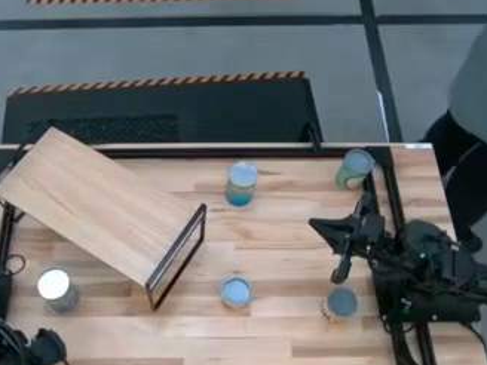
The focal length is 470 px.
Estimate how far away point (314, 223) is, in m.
0.909
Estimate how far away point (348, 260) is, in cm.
85.2
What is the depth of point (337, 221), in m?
0.900
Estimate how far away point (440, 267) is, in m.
0.846
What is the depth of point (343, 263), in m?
0.850
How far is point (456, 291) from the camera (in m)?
0.904
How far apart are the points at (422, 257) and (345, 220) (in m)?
0.149
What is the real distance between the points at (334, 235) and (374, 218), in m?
0.085
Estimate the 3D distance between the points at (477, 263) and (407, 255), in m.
0.148
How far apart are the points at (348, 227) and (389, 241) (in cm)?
7.8
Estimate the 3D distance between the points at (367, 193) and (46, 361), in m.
0.664
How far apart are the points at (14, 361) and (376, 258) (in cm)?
65.0
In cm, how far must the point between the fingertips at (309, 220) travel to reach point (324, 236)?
4.2
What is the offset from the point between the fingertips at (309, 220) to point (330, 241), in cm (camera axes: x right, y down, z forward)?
3.8, 4.0, -0.7
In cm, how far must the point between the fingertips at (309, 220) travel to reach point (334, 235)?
5.7
